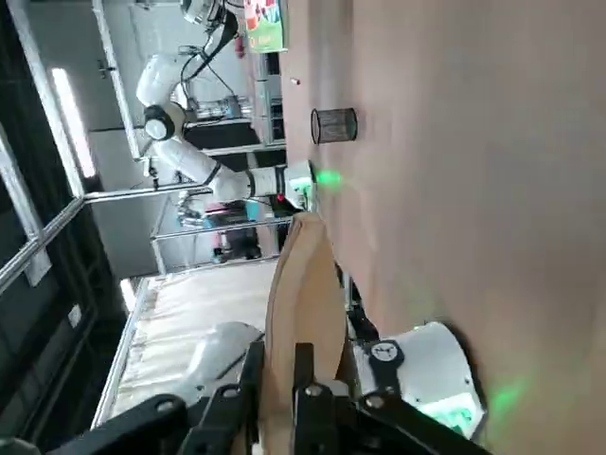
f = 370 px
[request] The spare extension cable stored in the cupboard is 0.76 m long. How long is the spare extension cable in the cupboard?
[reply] The spare extension cable is 0.76 m long.
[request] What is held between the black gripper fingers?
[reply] A flat tan or brown piece
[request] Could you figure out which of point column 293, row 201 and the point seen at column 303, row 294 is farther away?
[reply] Farther: point column 293, row 201
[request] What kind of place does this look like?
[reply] A robotics lab or workshop
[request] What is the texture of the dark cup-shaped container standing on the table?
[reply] It has a fine mesh texture.
